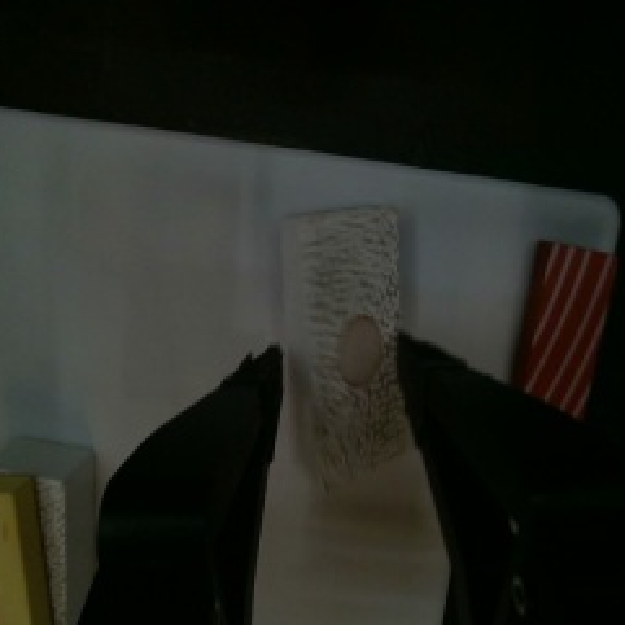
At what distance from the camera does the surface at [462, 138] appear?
approximately 15.3 centimeters
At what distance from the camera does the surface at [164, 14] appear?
approximately 15.6 centimeters
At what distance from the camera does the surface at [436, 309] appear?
approximately 16.2 centimeters
